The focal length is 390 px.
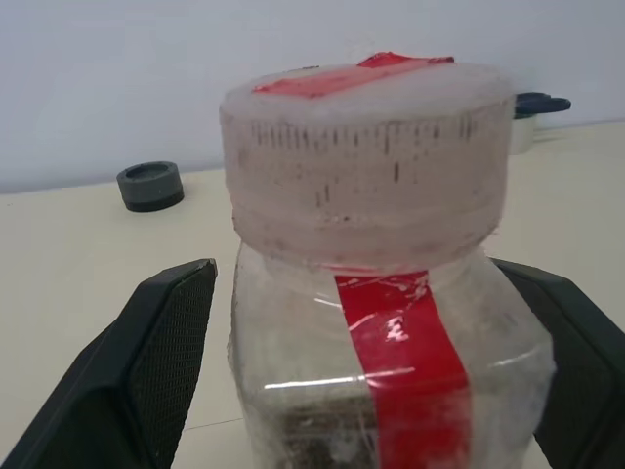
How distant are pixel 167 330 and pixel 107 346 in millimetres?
11

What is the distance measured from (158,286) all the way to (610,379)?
0.260ft

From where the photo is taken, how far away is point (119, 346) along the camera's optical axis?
0.201ft

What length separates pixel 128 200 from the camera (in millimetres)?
386

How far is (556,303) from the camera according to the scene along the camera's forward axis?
7.0cm

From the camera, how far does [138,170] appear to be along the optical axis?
1.339 ft

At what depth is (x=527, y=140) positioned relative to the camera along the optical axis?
45.9cm

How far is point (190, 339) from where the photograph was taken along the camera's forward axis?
0.082m

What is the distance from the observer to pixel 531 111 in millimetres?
456

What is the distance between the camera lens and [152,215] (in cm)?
38.1

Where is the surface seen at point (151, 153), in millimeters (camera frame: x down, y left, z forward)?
(-100, 190, 453)

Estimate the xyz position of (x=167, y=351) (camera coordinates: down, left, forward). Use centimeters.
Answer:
(2.1, 2.6, 7.0)

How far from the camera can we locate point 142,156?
0.452 metres

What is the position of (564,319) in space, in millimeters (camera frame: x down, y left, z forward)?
(15, -45, 67)

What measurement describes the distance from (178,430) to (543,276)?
0.080m

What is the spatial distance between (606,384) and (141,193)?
39.0 centimetres
